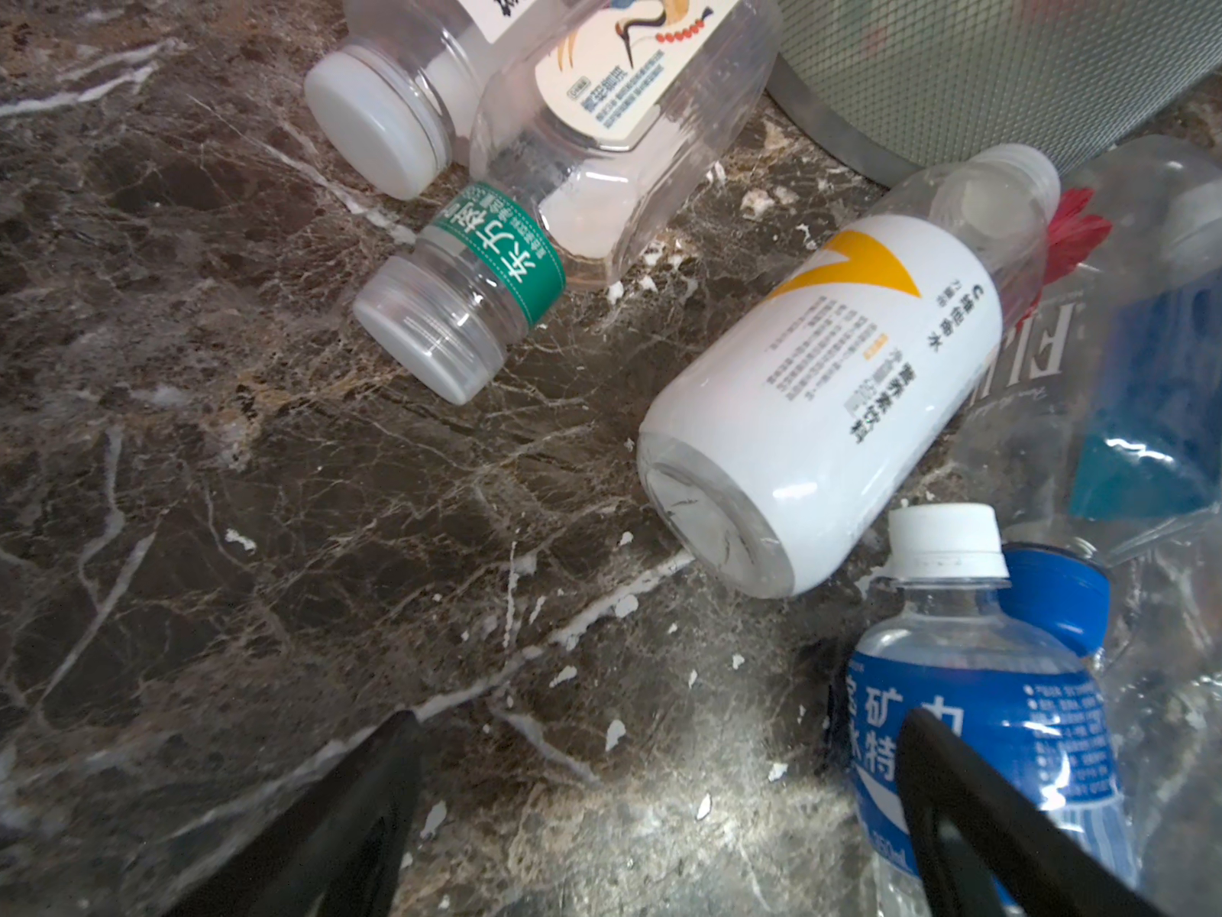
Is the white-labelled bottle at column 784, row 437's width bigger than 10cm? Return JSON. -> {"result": false}
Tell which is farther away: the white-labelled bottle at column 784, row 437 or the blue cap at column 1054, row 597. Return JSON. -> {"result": "blue cap"}
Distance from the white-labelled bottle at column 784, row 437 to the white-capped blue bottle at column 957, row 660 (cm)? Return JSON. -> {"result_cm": 7.4}
